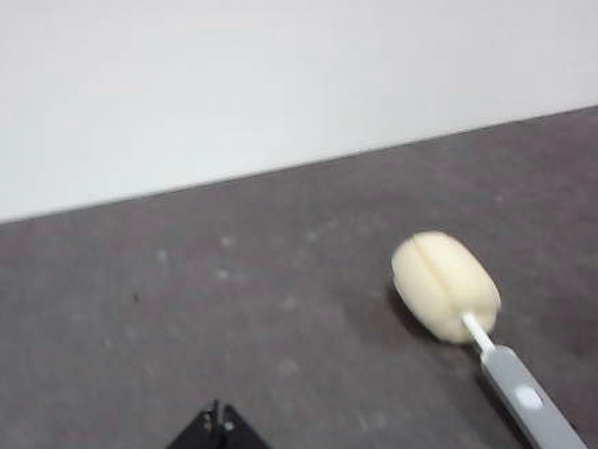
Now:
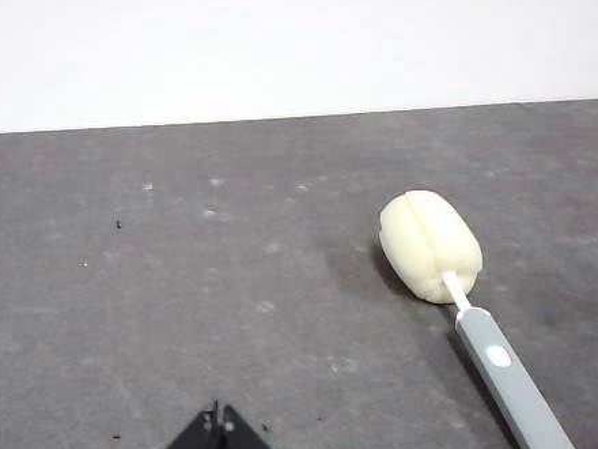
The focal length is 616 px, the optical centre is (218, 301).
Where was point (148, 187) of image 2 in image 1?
[162, 255]
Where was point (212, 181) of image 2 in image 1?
[223, 241]
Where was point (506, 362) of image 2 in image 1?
[535, 401]
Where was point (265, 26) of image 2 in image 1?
[257, 84]
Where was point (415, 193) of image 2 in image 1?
[423, 236]
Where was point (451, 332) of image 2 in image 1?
[479, 374]
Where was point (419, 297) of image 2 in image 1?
[441, 340]
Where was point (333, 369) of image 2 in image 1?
[363, 426]
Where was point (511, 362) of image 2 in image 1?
[541, 401]
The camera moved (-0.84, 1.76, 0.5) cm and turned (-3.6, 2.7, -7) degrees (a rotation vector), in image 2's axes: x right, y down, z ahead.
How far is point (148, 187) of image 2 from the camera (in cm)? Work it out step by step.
In image 1: (162, 255)
Lens distortion: small
With the camera's turn undone = (162, 255) rotated by (3.6, -2.7, 7) degrees = (141, 207)
Shift in y = 207 - 187 = 20 px
Pixels from centre = 207 - 301 = -94 px
Depth = (focal length * move down - pixels from centre * move ahead) / shift = (616 * 1.76 - (-94) * 0.5) / 20 = (1084.16 - (-47)) / 20 = 1131.16 / 20 = 56.6 cm
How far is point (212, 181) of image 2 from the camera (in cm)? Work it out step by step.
In image 1: (223, 241)
Lens distortion: small
With the camera's turn undone = (223, 241) rotated by (3.6, -2.7, 7) degrees = (204, 201)
Shift in y = 201 - 181 = 20 px
Pixels from centre = 201 - 301 = -100 px
Depth = (focal length * move down - pixels from centre * move ahead) / shift = (616 * 1.76 - (-100) * 0.5) / 20 = (1084.16 - (-50)) / 20 = 1134.16 / 20 = 56.7 cm
